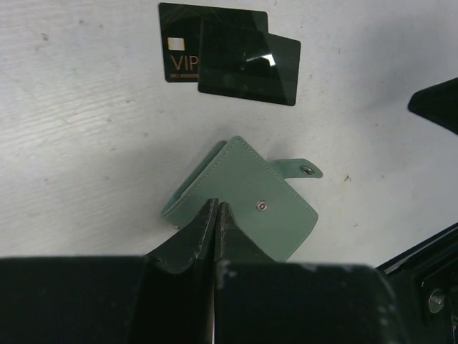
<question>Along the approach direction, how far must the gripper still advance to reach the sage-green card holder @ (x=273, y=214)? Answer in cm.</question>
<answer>around 3.3 cm</answer>
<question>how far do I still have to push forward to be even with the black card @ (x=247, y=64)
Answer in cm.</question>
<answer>around 12.4 cm</answer>
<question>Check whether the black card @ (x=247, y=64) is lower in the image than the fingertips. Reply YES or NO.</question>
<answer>NO</answer>
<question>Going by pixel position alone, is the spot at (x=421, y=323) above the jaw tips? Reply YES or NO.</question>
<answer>NO</answer>
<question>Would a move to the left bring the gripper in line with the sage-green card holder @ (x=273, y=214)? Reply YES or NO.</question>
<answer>NO</answer>
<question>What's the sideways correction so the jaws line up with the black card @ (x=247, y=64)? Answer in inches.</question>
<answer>0.7 in right</answer>
